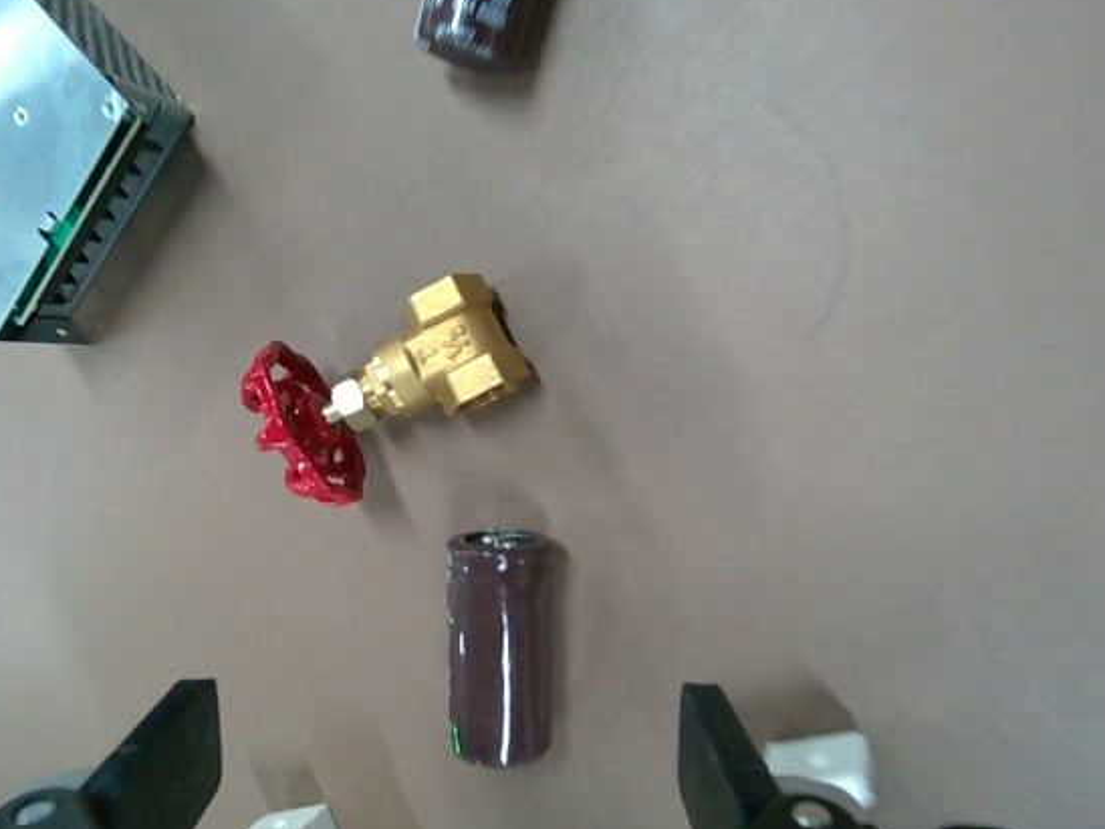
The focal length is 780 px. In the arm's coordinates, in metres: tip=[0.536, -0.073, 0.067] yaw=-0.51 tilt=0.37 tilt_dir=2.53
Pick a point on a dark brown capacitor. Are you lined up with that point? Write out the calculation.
Dark brown capacitor: pixel (501, 650)
Where the gripper would land: (537, 641)
Gap right in the image ≈ -0.009 m
Gap up in the image ≈ -0.002 m
Image right, in the arm's axes = (cos(yaw), sin(yaw)) = (cos(-0.51), sin(-0.51)) = (0.873, -0.488)
Image up, in the arm's axes = (-sin(yaw), cos(yaw)) = (0.488, 0.873)
Move = gap right × image right + gap up × image up = -0.009 × (0.873, -0.488) + (-0.002) × (0.488, 0.873) = (-0.009, 0.003) m
Goal = tip + move = (0.536, -0.073) + (-0.009, 0.003) = (0.527, -0.070) m
Distance to move = √((-0.009)² + 0.003²) = 0.009 m
Lined up (within 0.02 m)? 0.009 < 0.02, so yes
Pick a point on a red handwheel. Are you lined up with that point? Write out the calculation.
Red handwheel: pixel (321, 464)
Where the gripper would land: (537, 641)
Gap right in the image ≈ -0.057 m
Gap up in the image ≈ 0.051 m
Image right, in the arm's axes = (cos(yaw), sin(yaw)) = (cos(-0.51), sin(-0.51)) = (0.873, -0.488)
Image up, in the arm's axes = (-sin(yaw), cos(yaw)) = (0.488, 0.873)
Move = gap right × image right + gap up × image up = -0.057 × (0.873, -0.488) + 0.051 × (0.488, 0.873) = (-0.025, 0.072) m
Goal = tip + move = (0.536, -0.073) + (-0.025, 0.072) = (0.511, -0.001) m
Distance to move = √((-0.025)² + 0.072²) = 0.076 m
Lined up (within 0.02 m)? 0.076 ≥ 0.02, so no
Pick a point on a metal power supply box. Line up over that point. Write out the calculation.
Metal power supply box: pixel (9, 142)
Where the gripper would land: (537, 641)
Gap right in the image ≈ -0.171 m
Gap up in the image ≈ 0.155 m
Image right, in the arm's axes = (cos(yaw), sin(yaw)) = (cos(-0.51), sin(-0.51)) = (0.873, -0.488)
Image up, in the arm's axes = (-sin(yaw), cos(yaw)) = (0.488, 0.873)
Move = gap right × image right + gap up × image up = -0.171 × (0.873, -0.488) + 0.155 × (0.488, 0.873) = (-0.074, 0.219) m
Goal = tip + move = (0.536, -0.073) + (-0.074, 0.219) = (0.462, 0.146) m
Distance to move = √((-0.074)² + 0.219²) = 0.231 m
Lined up to begin with (within 0.02 m)? 0.231 ≥ 0.02, so no
